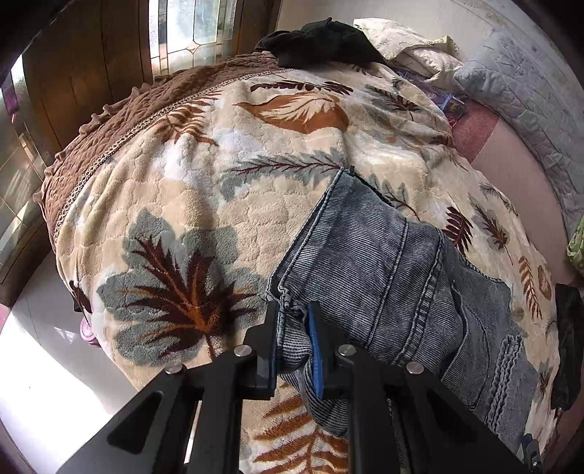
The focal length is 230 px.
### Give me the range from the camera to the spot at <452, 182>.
31.3 cm

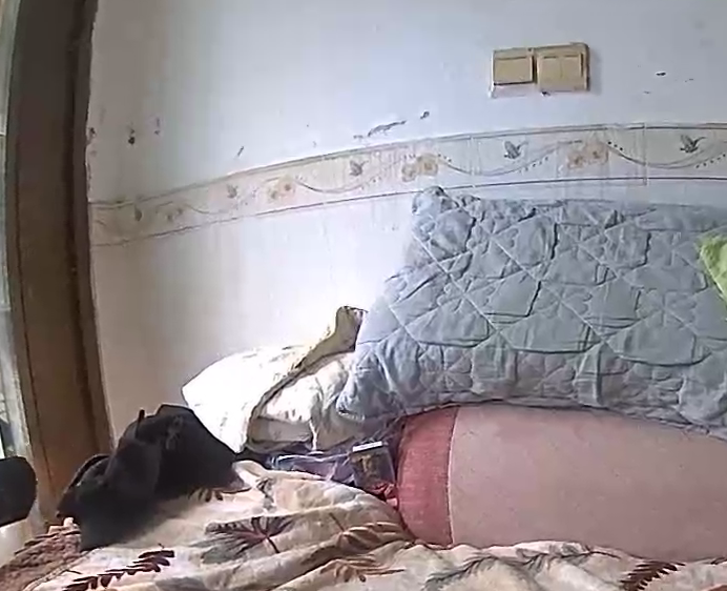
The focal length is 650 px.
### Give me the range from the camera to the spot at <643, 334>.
74.4 cm

